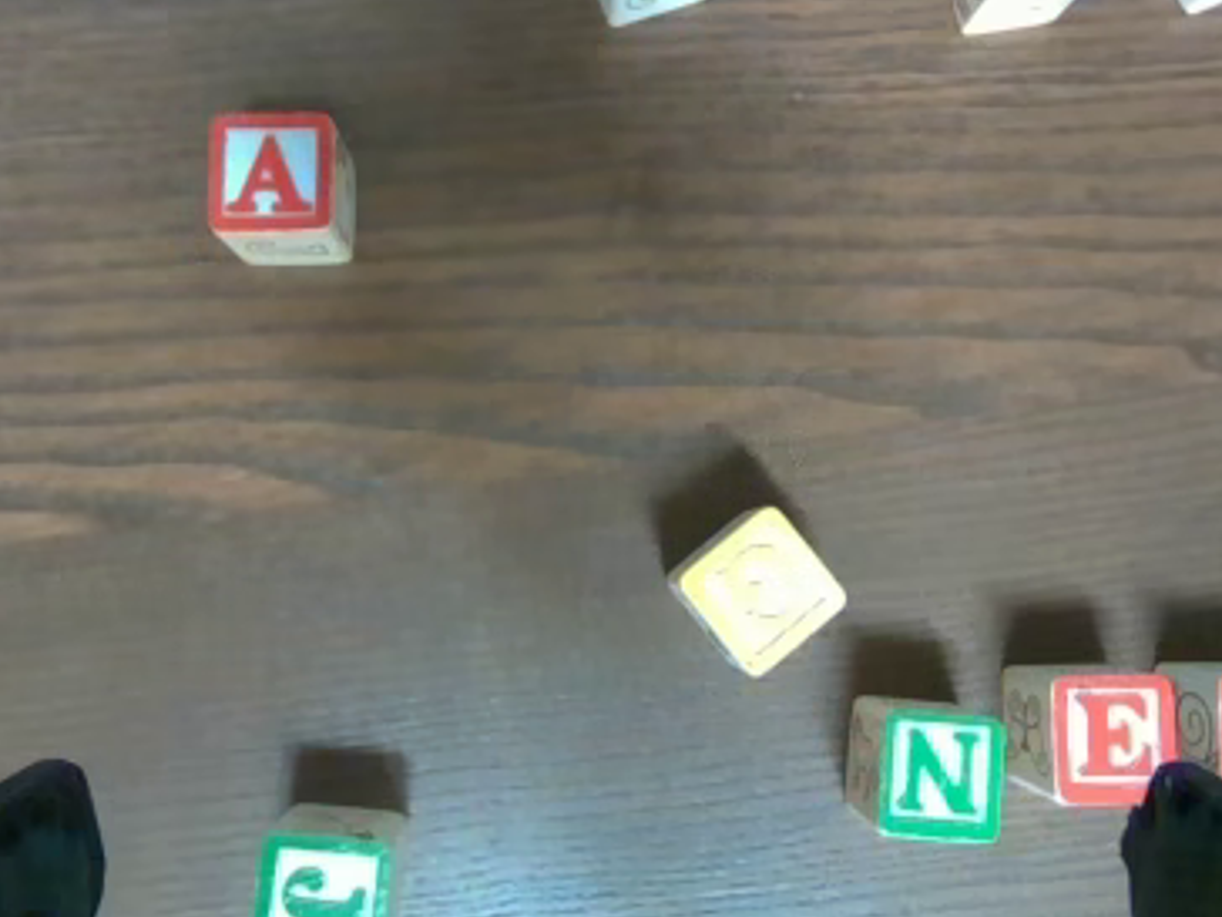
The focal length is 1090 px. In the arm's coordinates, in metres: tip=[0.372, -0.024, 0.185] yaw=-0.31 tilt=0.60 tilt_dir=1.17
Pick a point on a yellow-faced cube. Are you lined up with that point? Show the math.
Yellow-faced cube: pixel (757, 589)
Where the gripper would land, going straight down: (555, 676)
Gap right in the picture ≈ 0.047 m
Gap up in the picture ≈ 0.023 m
Picture right, in the arm's axes = (cos(yaw), sin(yaw)) = (cos(-0.31), sin(-0.31)) = (0.952, -0.305)
Picture up, in the arm's axes = (-sin(yaw), cos(yaw)) = (0.305, 0.952)
Move = gap right × picture right + gap up × picture up = 0.047 × (0.952, -0.305) + 0.023 × (0.305, 0.952) = (0.052, 0.008) m
Goal = tip + move = (0.372, -0.024) + (0.052, 0.008) = (0.424, -0.016) m
Length of the move = √(0.052² + 0.008²) = 0.053 m
Lined up (within 0.02 m)? 0.053 ≥ 0.02, so no
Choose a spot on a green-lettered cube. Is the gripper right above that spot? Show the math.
Green-lettered cube: pixel (928, 754)
Where the gripper would land, going straight down: (555, 676)
Gap right in the picture ≈ 0.088 m
Gap up in the picture ≈ -0.016 m
Picture right, in the arm's axes = (cos(yaw), sin(yaw)) = (cos(-0.31), sin(-0.31)) = (0.952, -0.305)
Picture up, in the arm's axes = (-sin(yaw), cos(yaw)) = (0.305, 0.952)
Move = gap right × picture right + gap up × picture up = 0.088 × (0.952, -0.305) + (-0.016) × (0.305, 0.952) = (0.079, -0.042) m
Goal = tip + move = (0.372, -0.024) + (0.079, -0.042) = (0.451, -0.066) m
Length of the move = √(0.079² + (-0.042)²) = 0.089 m
Lined up (within 0.02 m)? 0.089 ≥ 0.02, so no
